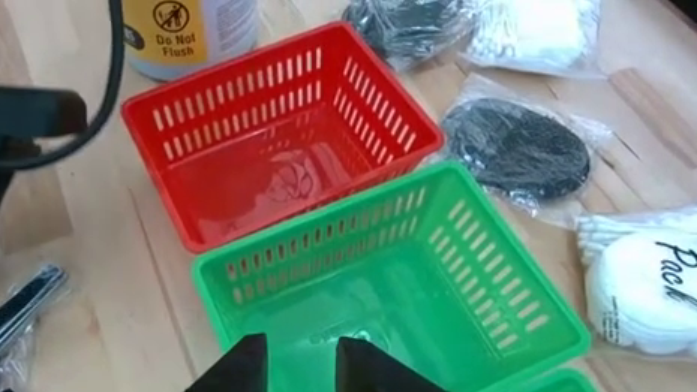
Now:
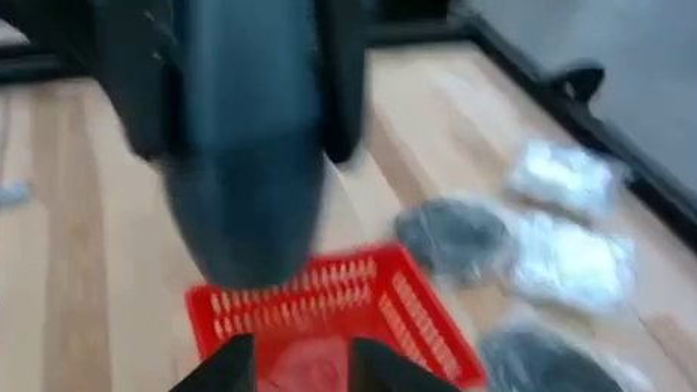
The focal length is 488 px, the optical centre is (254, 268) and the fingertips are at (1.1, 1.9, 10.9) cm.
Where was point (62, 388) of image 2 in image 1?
[22, 237]
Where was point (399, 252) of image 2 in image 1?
[348, 35]
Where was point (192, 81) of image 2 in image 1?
out of view
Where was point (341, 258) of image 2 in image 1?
[286, 50]
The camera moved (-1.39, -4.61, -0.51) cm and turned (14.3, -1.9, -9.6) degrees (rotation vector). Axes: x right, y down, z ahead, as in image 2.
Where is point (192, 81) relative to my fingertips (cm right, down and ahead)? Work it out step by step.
Match in image 1: out of view, so can't triangulate
Depth by eye ≈ 10.0 cm
Right of the camera = (x - centre x) * depth / focal length = (192 - 254) * 10.0 / 488 = -1.3 cm
Down from the camera = (y - centre y) * depth / focal length = (81 - 268) * 10.0 / 488 = -3.8 cm
Offset = (right, down, depth) - fingertips = (-1.3, -3.8, 10.0) - (1.1, 1.9, 10.9) = (-2.4, -5.7, -0.9) cm
Between the fingers? no
